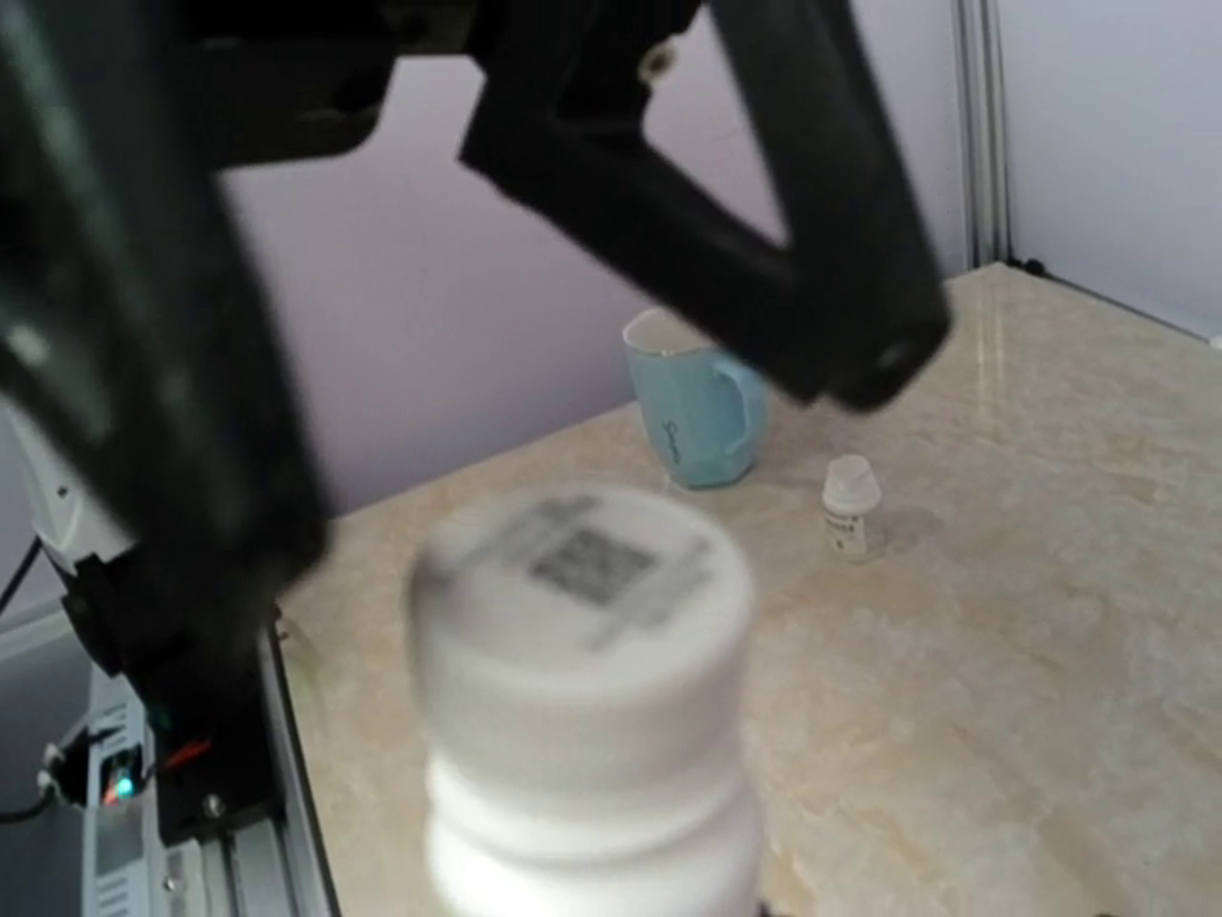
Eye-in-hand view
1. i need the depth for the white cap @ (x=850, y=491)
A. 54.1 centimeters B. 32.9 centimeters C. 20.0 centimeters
A
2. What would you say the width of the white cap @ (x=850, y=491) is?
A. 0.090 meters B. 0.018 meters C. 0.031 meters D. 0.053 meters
C
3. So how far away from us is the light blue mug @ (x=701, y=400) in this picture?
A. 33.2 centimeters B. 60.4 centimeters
B
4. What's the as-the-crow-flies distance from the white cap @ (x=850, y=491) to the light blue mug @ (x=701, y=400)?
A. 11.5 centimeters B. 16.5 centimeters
A
